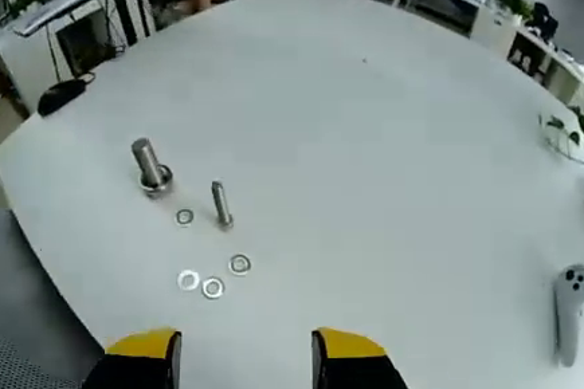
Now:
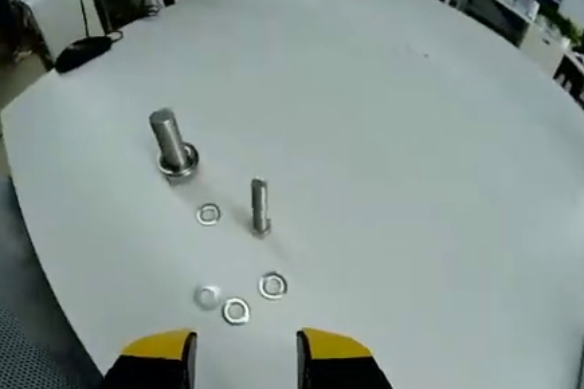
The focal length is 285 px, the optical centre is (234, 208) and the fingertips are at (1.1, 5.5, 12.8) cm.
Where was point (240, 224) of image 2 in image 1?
[210, 222]
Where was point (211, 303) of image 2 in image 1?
[192, 285]
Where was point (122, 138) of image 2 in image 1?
[106, 166]
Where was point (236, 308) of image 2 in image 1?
[212, 286]
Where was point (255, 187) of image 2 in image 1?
[215, 188]
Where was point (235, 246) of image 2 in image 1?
[207, 239]
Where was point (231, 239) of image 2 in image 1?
[203, 234]
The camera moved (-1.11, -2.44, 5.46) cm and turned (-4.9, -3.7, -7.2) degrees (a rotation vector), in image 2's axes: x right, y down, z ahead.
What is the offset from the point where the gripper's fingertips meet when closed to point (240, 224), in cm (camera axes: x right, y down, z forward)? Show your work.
Same point in image 1: (210, 222)
Lens distortion: small
Without the rotation = (210, 222) rotated by (4.9, 3.7, 7.2) degrees = (228, 196)
Parallax in y = 196 - 224 = -28 px
Pixels from centre = 196 - 208 = -12 px
Depth = (focal length * move down - pixels from centre * move ahead) / parallax = (285 * (-2.44) - (-12) * 5.46) / (-28) = (-695.4 - (-65.52)) / (-28) = -629.88 / (-28) = 22.5 cm
Right of the camera = (x - centre x) * depth / focal length = (240 - 234) * 22.5 / 285 = 0.5 cm
Down from the camera = (y - centre y) * depth / focal length = (224 - 208) * 22.5 / 285 = 1.3 cm
Offset = (right, down, depth) - fingertips = (0.5, 1.3, 22.5) - (1.1, 5.5, 12.8) = (-0.6, -4.2, 9.7) cm
Would closing now pinch that exact spot? no
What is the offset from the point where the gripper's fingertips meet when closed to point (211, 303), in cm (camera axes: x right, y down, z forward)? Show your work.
Same point in image 1: (192, 285)
Lens distortion: small
Without the rotation = (192, 285) rotated by (4.9, 3.7, 7.2) degrees = (204, 254)
Parallax in y = 254 - 303 = -49 px
Pixels from centre = 254 - 208 = 46 px
Depth = (focal length * move down - pixels from centre * move ahead) / parallax = (285 * (-2.44) - 46 * 5.46) / (-49) = (-695.4 - 251.16) / (-49) = -946.56 / (-49) = 19.3 cm
Right of the camera: about -1.6 cm
Down from the camera: about 6.7 cm
Offset = (right, down, depth) - fingertips = (-1.6, 6.7, 19.3) - (1.1, 5.5, 12.8) = (-2.7, 1.2, 6.5) cm
Would closing now pinch that exact spot? no
